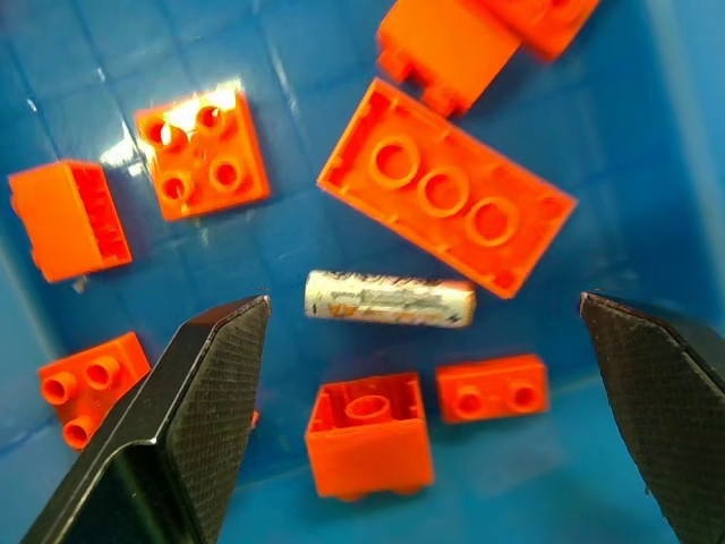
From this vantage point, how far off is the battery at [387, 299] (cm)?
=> That's 12.6 centimeters.
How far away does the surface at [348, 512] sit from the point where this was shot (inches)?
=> Maybe 4.8 inches.
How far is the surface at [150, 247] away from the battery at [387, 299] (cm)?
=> About 7.5 centimeters, straight-line.
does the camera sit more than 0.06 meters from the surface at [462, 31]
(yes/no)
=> Yes
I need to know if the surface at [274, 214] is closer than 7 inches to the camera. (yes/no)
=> Yes
